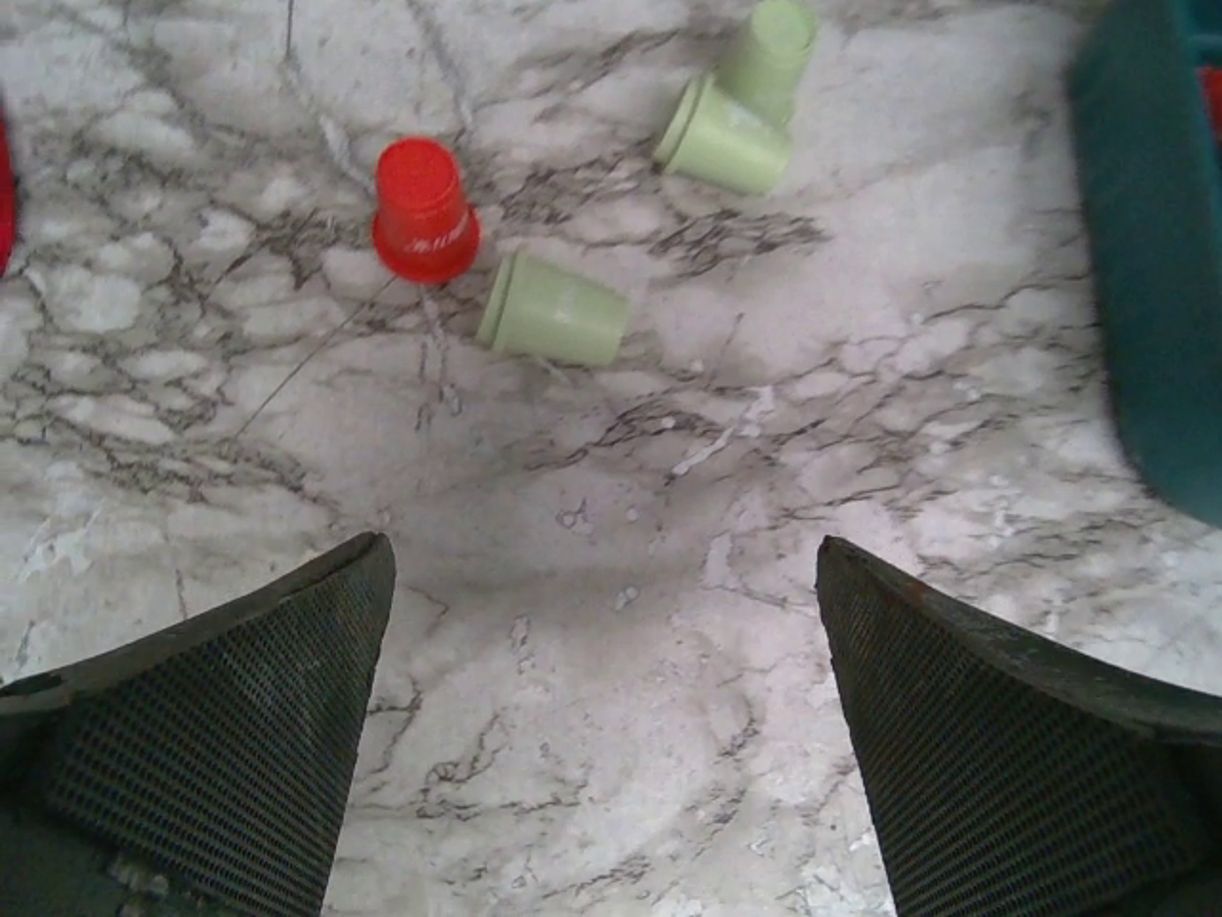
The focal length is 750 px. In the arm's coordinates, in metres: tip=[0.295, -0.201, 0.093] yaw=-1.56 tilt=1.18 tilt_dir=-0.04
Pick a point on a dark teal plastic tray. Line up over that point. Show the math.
Dark teal plastic tray: at (1148, 151)
Spot straight below the gripper: (557, 602)
Offset right in the image ≈ 0.202 m
Offset up in the image ≈ 0.154 m
Image right, in the arm's axes = (cos(yaw), sin(yaw)) = (cos(-1.56), sin(-1.56)) = (0.011, -1.000)
Image up, in the arm's axes = (-sin(yaw), cos(yaw)) = (1.000, 0.011)
Move = offset right · image right + offset up · image up = 0.202 · (0.011, -1.000) + 0.154 · (1.000, 0.011) = (0.156, -0.200) m
New position = tip + move = (0.295, -0.201) + (0.156, -0.200) = (0.451, -0.401) m
Length of the move = √(0.156² + (-0.200)²) = 0.254 m
Lined up already (within 0.02 m)? 0.254 ≥ 0.02, so no
